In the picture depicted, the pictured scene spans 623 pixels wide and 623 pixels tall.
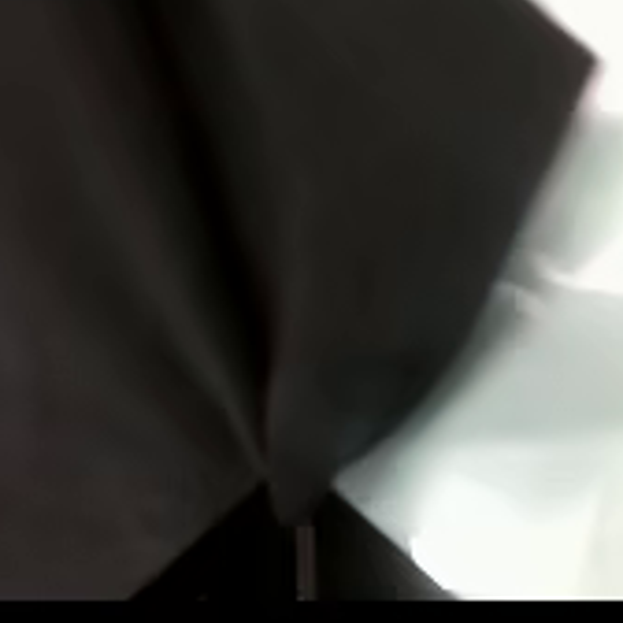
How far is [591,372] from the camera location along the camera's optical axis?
0.14 meters

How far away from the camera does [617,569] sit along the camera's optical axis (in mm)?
154

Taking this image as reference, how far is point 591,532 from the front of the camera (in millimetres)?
154

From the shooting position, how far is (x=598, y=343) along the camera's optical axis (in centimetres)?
13.8

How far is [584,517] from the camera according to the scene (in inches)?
6.06

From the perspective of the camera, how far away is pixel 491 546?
6.62 inches

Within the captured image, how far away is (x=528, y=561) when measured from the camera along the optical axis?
0.16 meters

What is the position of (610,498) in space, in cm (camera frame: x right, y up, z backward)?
(5.2, -3.3, -14.9)

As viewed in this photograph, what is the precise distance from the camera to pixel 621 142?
123 mm

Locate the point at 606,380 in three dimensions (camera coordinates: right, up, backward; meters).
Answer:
(0.048, -0.011, -0.140)

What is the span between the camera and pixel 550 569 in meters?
0.16

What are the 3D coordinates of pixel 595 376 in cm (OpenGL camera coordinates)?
(4.7, -1.1, -14.1)
